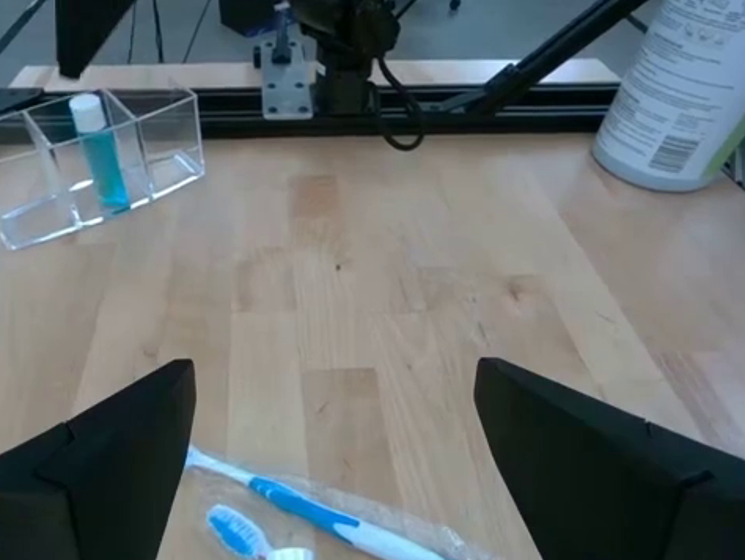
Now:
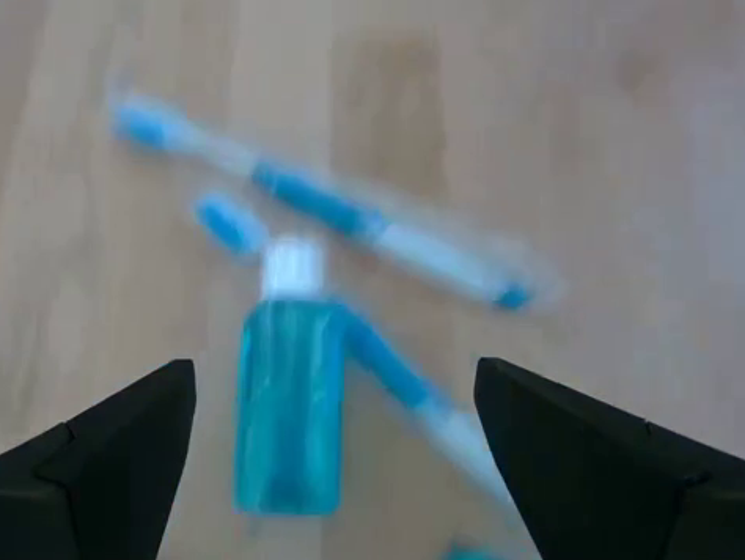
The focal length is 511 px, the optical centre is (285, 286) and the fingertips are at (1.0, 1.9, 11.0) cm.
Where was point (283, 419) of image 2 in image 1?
out of view
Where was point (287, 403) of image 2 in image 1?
out of view
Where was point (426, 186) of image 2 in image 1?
[383, 488]
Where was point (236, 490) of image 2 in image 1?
out of view
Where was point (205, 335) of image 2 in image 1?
out of view
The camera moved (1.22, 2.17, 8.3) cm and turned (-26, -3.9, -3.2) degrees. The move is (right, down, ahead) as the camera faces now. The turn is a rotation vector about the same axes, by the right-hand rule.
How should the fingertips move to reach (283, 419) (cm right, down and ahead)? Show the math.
Same point in image 1: out of view, so can't triangulate
Depth ≈ 16.5 cm
Right of the camera = (x − centre x) × depth ÷ focal length = (283 − 285) × 16.5 ÷ 511 = -0.1 cm
Down from the camera = (y − centre y) × depth ÷ focal length = (419 − 286) × 16.5 ÷ 511 = 4.3 cm
Offset = (right, down, depth) − fingertips = (-0.1, 4.3, 16.5) − (1.0, 1.9, 11.0) = (-1.1, 2.4, 5.5) cm
Between the fingers? no
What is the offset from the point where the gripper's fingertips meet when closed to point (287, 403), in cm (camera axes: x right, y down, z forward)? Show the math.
Same point in image 1: out of view, so can't triangulate
Depth ≈ 16.6 cm
Right of the camera = (x − centre x) × depth ÷ focal length = (287 − 285) × 16.6 ÷ 511 = 0.1 cm
Down from the camera = (y − centre y) × depth ÷ focal length = (403 − 286) × 16.6 ÷ 511 = 3.8 cm
Offset = (right, down, depth) − fingertips = (0.1, 3.8, 16.6) − (1.0, 1.9, 11.0) = (-0.9, 1.9, 5.6) cm
Between the fingers? no
